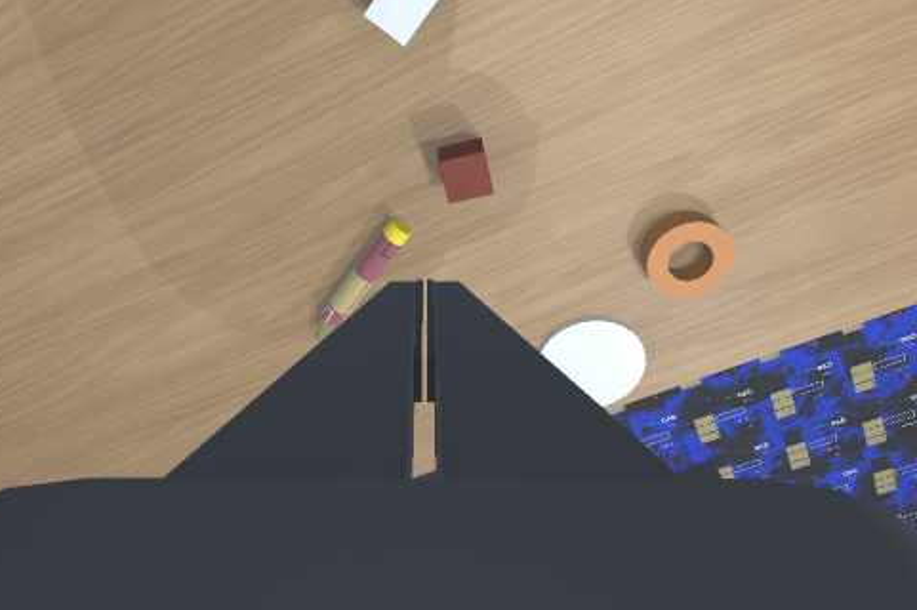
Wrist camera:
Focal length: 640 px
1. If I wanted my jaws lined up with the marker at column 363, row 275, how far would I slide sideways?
Left 4.5 cm.
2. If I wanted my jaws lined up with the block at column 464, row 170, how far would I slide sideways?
Right 2.4 cm.
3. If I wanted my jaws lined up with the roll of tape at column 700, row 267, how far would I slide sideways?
Right 19.9 cm.
